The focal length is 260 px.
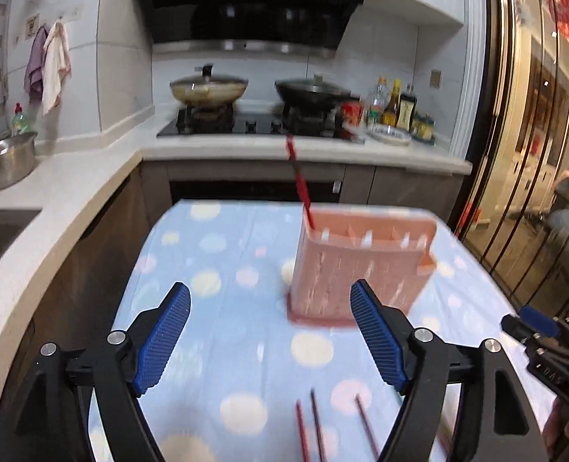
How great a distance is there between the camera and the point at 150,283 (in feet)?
1.163

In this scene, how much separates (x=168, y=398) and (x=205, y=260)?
0.236m

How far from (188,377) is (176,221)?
322 mm

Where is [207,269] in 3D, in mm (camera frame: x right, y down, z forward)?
(-120, 61, 399)

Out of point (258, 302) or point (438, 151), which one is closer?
point (258, 302)

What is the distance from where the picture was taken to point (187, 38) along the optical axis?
0.900 metres

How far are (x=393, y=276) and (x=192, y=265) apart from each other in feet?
0.969

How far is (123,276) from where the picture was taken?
0.618 meters

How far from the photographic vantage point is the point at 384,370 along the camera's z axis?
0.077 m

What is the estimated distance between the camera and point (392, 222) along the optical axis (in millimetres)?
318

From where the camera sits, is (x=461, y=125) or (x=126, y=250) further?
(x=461, y=125)

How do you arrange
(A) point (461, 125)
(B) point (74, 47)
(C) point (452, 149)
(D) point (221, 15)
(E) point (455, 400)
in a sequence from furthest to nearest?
(C) point (452, 149), (A) point (461, 125), (D) point (221, 15), (B) point (74, 47), (E) point (455, 400)

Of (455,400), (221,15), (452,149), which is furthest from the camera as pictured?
(452,149)

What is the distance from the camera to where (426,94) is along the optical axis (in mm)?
1146

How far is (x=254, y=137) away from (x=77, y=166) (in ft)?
1.870

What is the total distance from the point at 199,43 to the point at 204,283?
1.129 meters

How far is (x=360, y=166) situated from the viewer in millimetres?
870

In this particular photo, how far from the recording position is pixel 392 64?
1.172 m

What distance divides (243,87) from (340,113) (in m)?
0.526

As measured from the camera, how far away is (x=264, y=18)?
2.864ft

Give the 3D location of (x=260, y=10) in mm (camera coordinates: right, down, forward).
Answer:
(-90, -946, 834)

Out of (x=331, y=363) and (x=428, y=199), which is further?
(x=428, y=199)

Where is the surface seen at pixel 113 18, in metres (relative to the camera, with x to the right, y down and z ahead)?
(-0.558, -0.695, 0.504)
